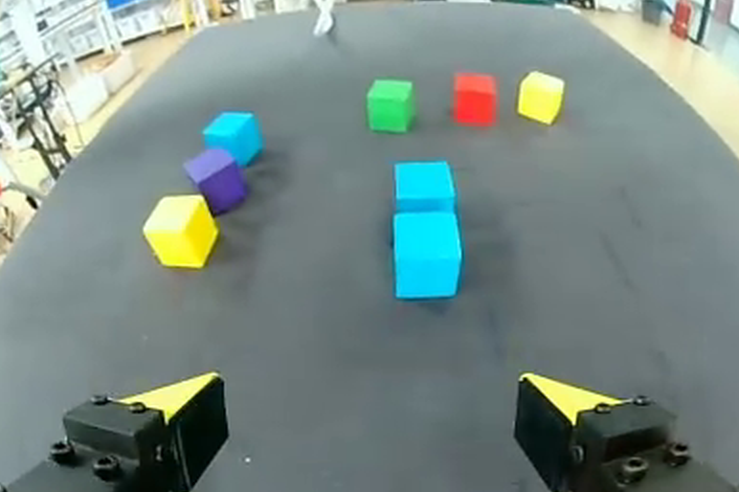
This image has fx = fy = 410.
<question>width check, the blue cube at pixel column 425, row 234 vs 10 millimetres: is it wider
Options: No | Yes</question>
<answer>Yes</answer>
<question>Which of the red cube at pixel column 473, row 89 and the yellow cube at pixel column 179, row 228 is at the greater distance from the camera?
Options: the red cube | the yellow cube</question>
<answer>the red cube</answer>
